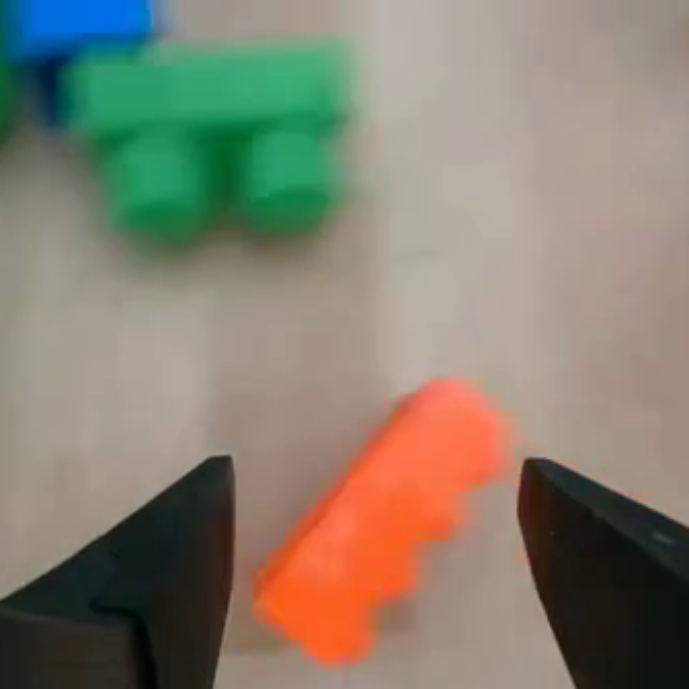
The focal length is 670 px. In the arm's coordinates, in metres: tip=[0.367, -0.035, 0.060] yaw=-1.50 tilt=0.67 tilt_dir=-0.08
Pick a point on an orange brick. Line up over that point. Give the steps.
Orange brick: pixel (378, 521)
Where the gripper would land: (368, 498)
Gap right in the picture ≈ 0.002 m
Gap up in the picture ≈ -0.004 m
Picture right, in the arm's axes = (cos(yaw), sin(yaw)) = (cos(-1.50), sin(-1.50)) = (0.071, -0.997)
Picture up, in the arm's axes = (-sin(yaw), cos(yaw)) = (0.997, 0.071)
Move = gap right · picture right + gap up · picture up = 0.002 · (0.071, -0.997) + (-0.004) · (0.997, 0.071) = (-0.004, -0.002) m
Goal = tip + move = (0.367, -0.035) + (-0.004, -0.002) = (0.363, -0.037) m
Distance to move = √((-0.004)² + (-0.002)²) = 0.004 m
Lined up to begin with (within 0.02 m)? 0.004 < 0.02, so yes
